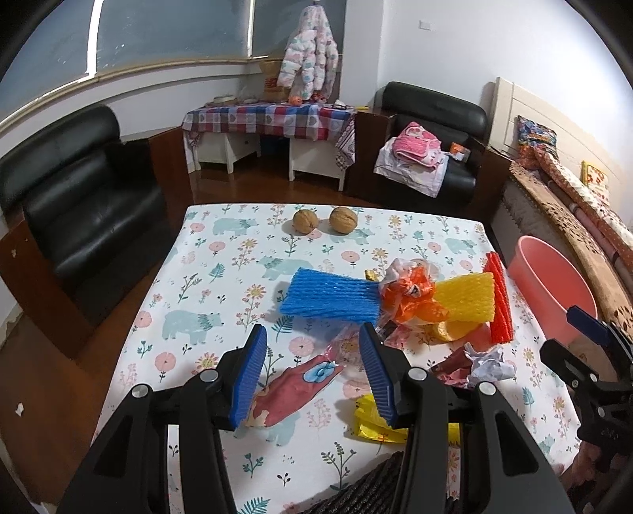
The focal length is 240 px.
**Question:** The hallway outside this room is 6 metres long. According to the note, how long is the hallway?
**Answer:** 6 metres

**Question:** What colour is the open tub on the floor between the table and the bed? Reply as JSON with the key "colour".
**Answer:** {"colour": "pink"}

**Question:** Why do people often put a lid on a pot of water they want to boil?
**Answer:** The lid traps heat, so the water boils sooner.

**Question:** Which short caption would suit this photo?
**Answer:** Robot grippers at a cluttered patterned table

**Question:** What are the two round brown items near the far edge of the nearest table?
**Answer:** Walnuts

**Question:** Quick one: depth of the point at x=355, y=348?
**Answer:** 19.7 centimetres

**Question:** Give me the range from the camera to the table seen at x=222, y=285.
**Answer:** 25.9 centimetres

